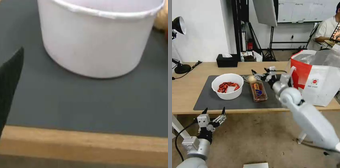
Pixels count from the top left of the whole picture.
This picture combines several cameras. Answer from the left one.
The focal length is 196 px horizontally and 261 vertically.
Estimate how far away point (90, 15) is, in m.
0.267
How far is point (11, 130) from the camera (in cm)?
23.7
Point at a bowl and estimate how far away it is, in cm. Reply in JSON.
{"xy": [97, 19], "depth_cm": 26.9}
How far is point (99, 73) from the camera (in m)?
0.316
